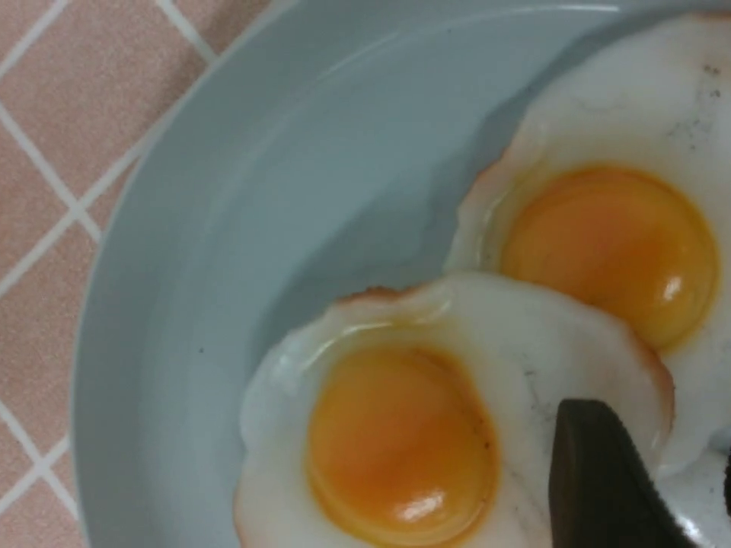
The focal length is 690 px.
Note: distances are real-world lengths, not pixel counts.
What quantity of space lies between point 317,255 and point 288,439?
42mm

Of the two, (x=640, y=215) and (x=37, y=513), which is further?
(x=37, y=513)

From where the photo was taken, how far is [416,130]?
6.07 inches

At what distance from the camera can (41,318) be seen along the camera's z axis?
0.18 m

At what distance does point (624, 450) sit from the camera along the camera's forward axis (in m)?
0.10

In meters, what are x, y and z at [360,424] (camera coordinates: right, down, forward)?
(-0.001, 0.029, 0.131)

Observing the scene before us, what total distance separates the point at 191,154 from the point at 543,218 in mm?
78

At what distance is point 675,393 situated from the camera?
0.419 ft

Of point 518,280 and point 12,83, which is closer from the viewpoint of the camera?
point 518,280

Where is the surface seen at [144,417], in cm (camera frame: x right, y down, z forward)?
(-5.1, 3.4, 16.4)

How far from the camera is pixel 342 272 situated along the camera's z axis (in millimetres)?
157

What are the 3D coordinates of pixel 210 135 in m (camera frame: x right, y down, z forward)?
(-0.034, -0.031, 0.155)

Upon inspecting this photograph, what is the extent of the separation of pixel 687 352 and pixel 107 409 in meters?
0.12

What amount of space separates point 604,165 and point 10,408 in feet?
0.51

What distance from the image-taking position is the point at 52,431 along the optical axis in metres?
0.18

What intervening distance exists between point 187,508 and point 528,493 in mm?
83

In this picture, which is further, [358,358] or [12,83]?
[12,83]

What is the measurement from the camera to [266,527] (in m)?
0.14

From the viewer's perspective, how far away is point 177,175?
15.6cm

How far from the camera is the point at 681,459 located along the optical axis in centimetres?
12.7

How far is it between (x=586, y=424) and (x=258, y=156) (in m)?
0.09
